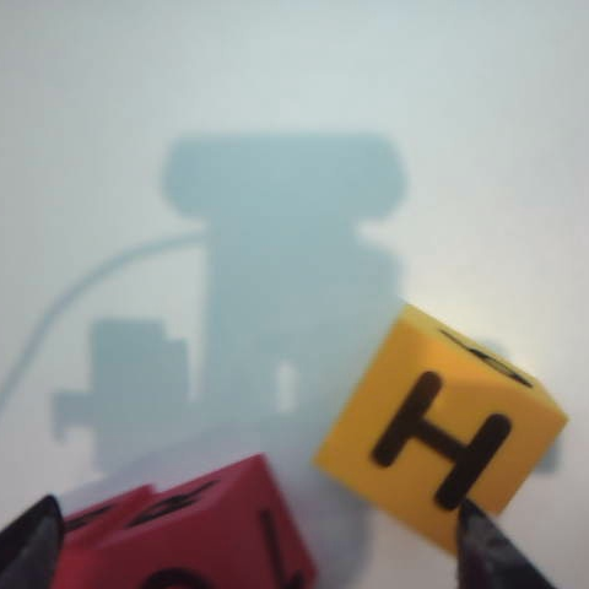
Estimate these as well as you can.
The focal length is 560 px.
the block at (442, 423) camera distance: 15cm
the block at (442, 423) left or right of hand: right
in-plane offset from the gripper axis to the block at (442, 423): 4cm right, 2cm down
